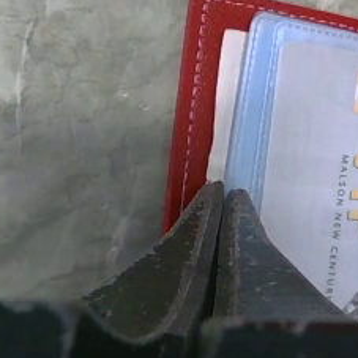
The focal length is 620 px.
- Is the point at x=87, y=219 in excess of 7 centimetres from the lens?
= Yes.
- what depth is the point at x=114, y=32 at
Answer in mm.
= 142
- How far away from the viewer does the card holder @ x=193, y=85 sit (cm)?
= 15.0
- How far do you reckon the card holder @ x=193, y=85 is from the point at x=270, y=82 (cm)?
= 1.9
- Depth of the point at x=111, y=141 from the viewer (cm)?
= 14.5
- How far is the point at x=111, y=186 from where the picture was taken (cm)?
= 14.6
